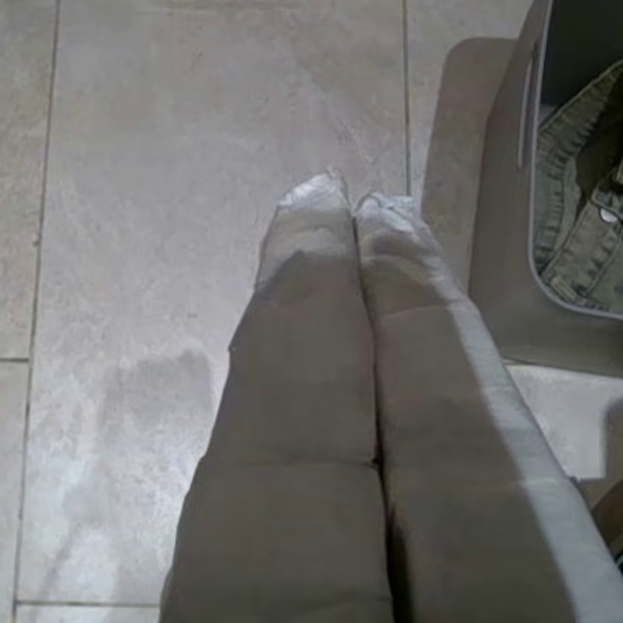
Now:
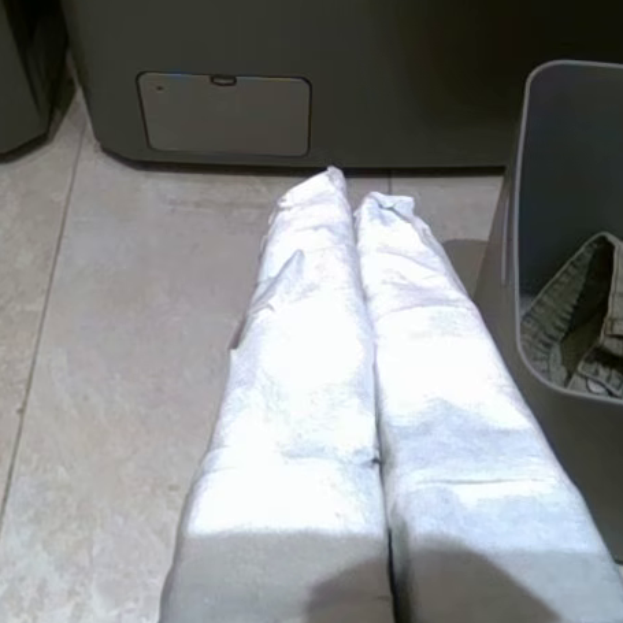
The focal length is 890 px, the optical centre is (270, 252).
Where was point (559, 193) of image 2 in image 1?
[588, 21]
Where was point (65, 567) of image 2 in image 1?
[96, 393]
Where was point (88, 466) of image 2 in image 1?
[108, 297]
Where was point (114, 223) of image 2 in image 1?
[110, 33]
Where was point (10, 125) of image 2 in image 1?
out of view
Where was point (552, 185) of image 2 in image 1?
[581, 14]
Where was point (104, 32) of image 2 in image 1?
out of view
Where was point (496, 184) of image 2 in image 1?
out of view
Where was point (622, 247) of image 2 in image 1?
out of view
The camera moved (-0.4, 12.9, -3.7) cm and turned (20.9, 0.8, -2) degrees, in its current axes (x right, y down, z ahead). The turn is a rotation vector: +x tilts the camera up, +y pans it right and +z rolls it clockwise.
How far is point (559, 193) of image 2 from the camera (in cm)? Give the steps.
In image 1: (588, 21)
Lens distortion: small
Without the rotation = (588, 21) rotated by (-20.9, -0.8, 2) degrees = (569, 362)
Parallax in y = 362 − 193 = 169 px
Pixels from centre = 362 − 252 = 110 px
Depth = (focal length × move down − pixels from centre × move ahead) / parallax = (890 × 12.9 − 110 × (-3.7)) / 169 = (11481 − (-407)) / 169 = 11888 / 169 = 70.3 cm
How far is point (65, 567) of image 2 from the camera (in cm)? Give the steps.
In image 1: (96, 393)
Lens distortion: small
Without the rotation = (96, 393) rotated by (-20.9, -0.8, 2) degrees = (46, 757)
Parallax in y = 757 − 567 = 190 px
Pixels from centre = 757 − 252 = 505 px
Depth = (focal length × move down − pixels from centre × move ahead) / parallax = (890 × 12.9 − 505 × (-3.7)) / 190 = (11481 − (-1868.5)) / 190 = 13349.5 / 190 = 70.3 cm
